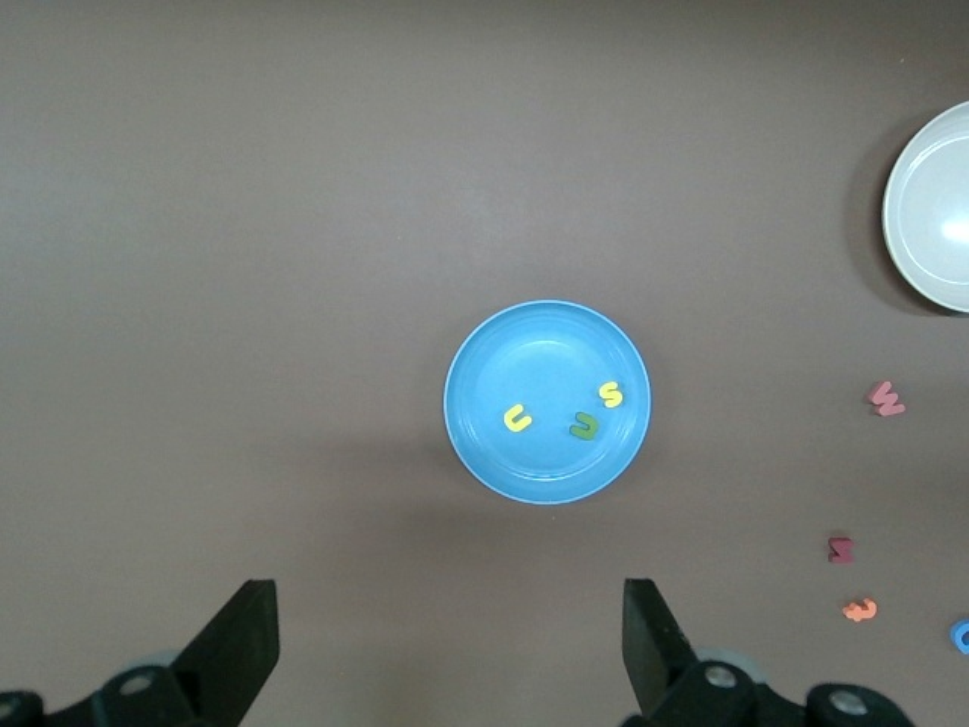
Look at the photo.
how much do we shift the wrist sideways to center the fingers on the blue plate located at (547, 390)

Should be 6.7 cm to the right.

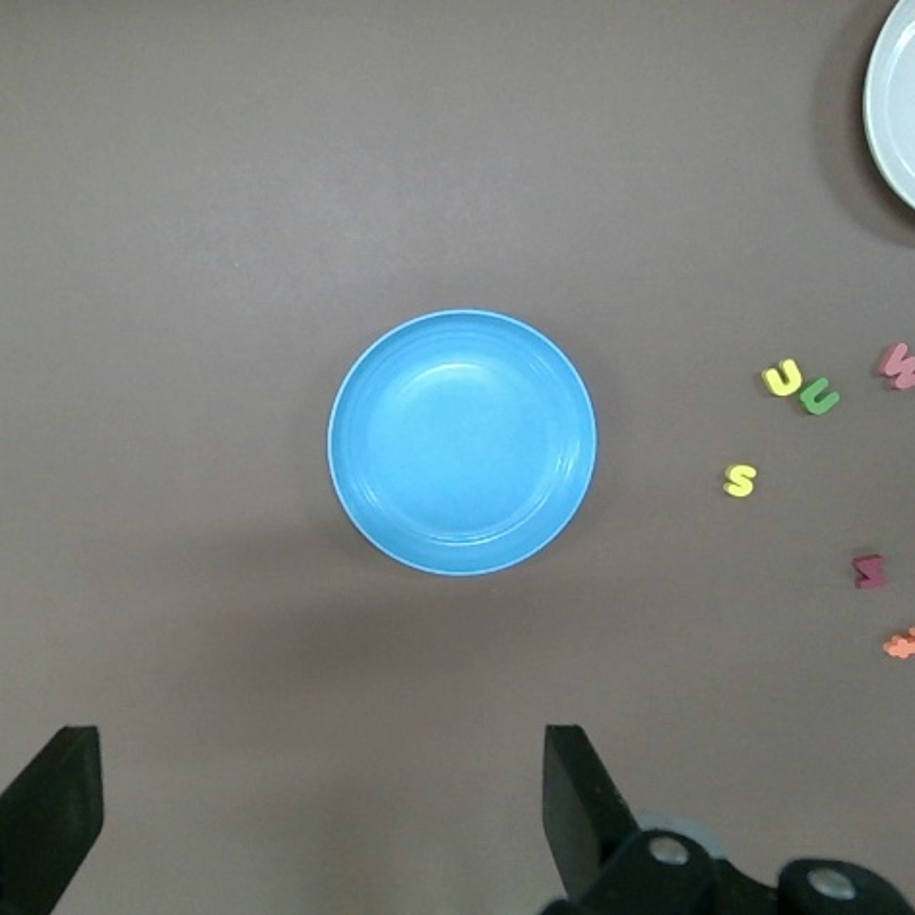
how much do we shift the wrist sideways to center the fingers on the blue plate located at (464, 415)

Should be 7.9 cm to the right.

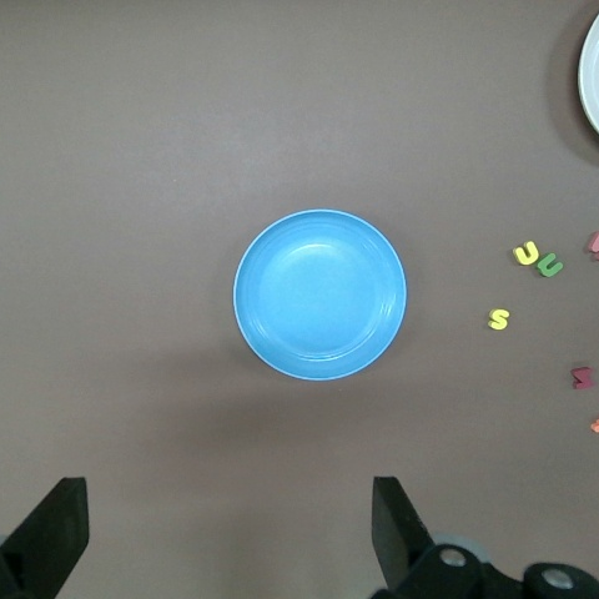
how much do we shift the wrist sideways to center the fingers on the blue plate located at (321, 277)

Should be 7.9 cm to the right.

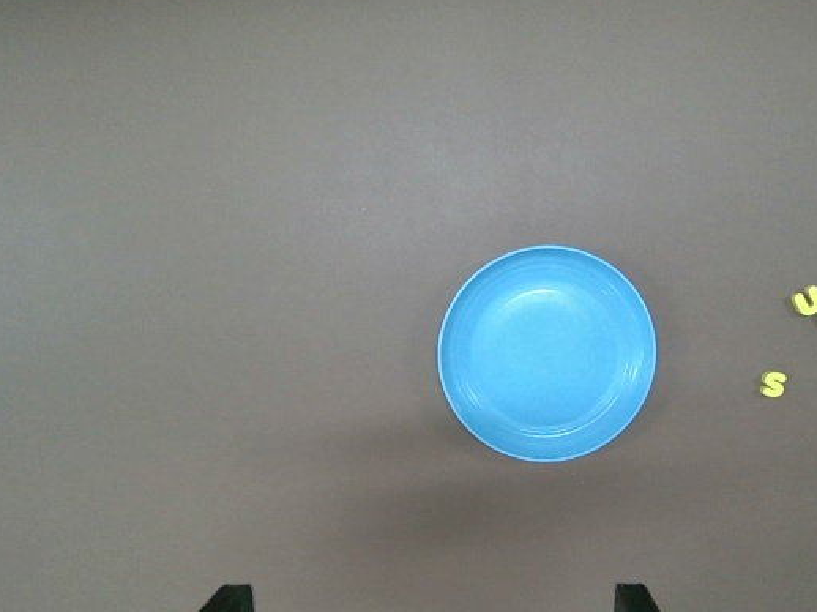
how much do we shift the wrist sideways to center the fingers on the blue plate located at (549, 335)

Should be 7.9 cm to the right.

